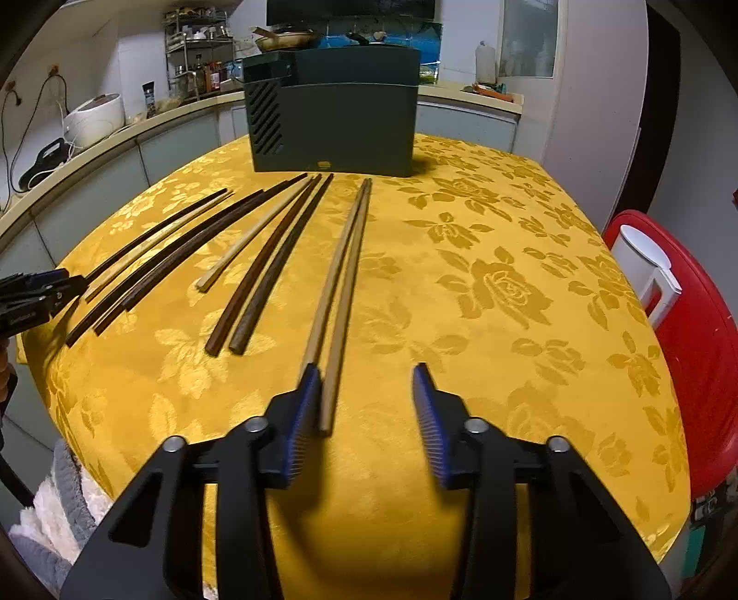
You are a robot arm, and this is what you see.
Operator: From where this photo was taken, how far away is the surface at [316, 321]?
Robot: I'd say 0.153m.
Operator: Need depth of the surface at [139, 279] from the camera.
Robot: Close to 0.176m.
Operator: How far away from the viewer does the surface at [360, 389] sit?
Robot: Roughly 0.126m.
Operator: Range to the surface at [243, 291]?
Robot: About 0.165m.
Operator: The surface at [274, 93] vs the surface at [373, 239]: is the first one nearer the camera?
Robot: no
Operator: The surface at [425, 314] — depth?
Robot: About 0.159m from the camera.
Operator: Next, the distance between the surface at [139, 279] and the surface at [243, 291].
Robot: Best guess: 0.110m.
